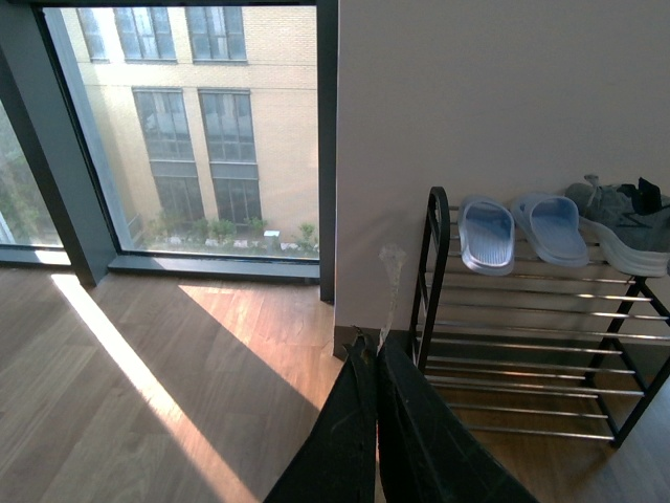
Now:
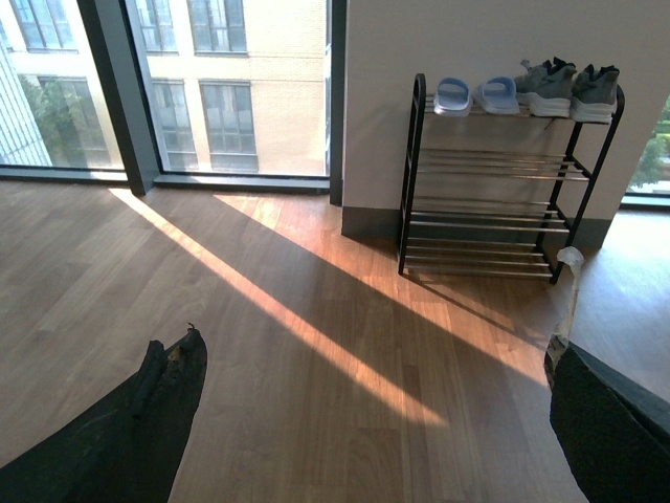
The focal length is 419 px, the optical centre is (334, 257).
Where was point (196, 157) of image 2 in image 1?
[195, 166]
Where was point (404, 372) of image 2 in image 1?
hidden
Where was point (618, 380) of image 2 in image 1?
on the gripper
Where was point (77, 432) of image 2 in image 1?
on the gripper
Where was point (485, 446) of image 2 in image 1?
hidden
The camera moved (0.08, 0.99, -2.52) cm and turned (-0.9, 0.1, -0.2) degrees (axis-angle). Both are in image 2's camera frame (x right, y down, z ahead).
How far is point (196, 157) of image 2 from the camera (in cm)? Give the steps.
Match in image 1: (195, 166)
Lens distortion: small
Corrected for the turn = (195, 166) rotated by (0.9, -0.1, 0.2) degrees = (194, 159)
Disparity in x = 194 − 196 = -2 px, too small to triangulate
Depth ≈ 185.6 cm
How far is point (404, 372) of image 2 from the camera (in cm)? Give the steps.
Match in image 1: hidden, so can't triangulate
Depth ≈ 97.0 cm
